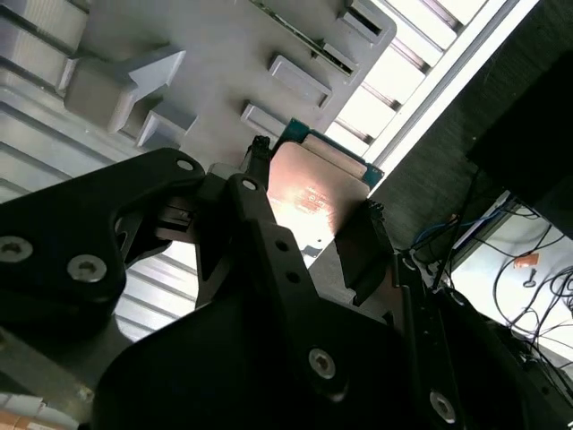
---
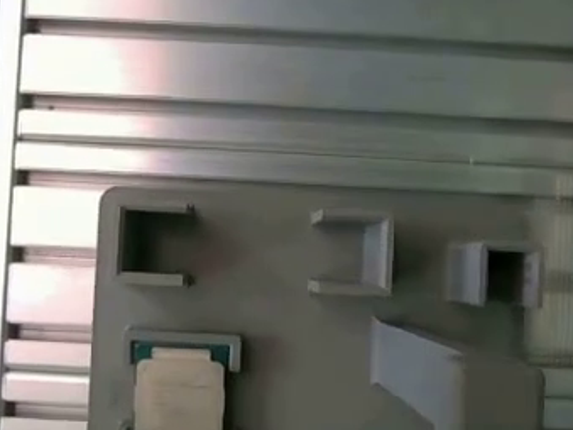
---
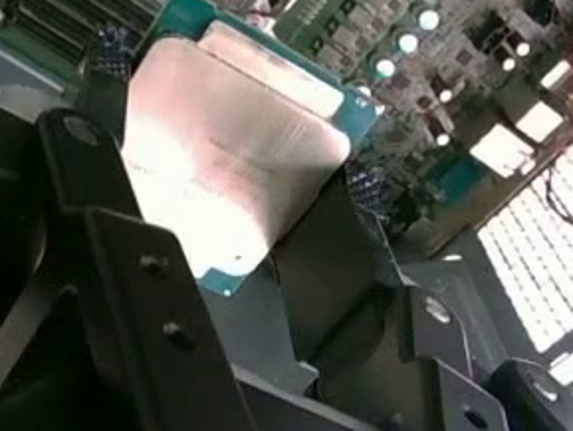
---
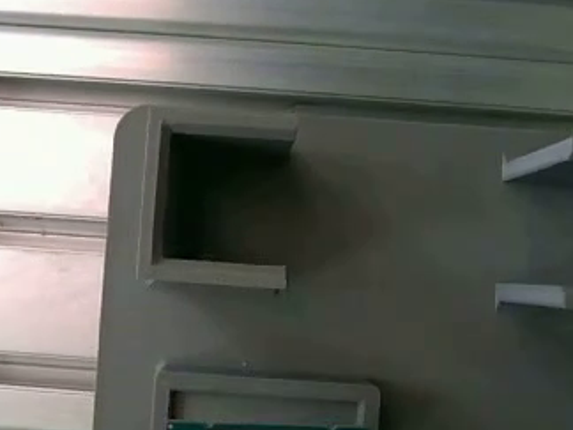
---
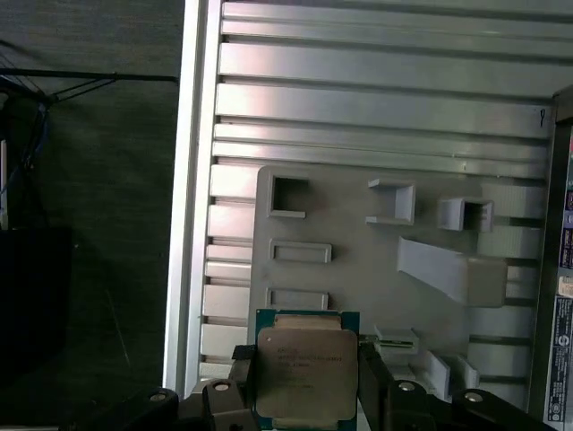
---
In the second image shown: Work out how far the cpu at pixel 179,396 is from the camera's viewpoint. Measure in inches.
around 12.5 inches

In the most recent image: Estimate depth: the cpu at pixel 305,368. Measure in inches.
around 5.9 inches

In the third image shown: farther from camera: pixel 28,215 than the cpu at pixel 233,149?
no

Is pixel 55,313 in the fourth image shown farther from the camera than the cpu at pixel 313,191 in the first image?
yes

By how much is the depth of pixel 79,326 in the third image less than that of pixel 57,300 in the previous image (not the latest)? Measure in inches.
4.4 inches

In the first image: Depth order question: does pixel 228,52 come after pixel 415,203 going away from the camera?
no

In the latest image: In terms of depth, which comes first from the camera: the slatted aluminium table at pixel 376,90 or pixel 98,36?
the slatted aluminium table at pixel 376,90

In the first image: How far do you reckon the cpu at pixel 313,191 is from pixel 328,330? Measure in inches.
around 3.2 inches

